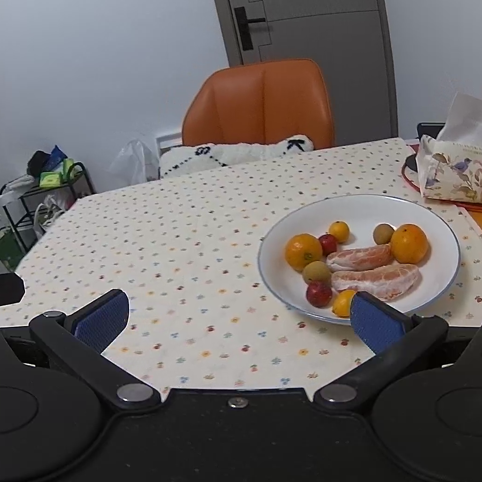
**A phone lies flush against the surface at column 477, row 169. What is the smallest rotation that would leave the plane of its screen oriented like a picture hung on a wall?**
43 deg

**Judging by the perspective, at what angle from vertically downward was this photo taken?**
57 deg

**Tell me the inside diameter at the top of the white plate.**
19.2 centimeters

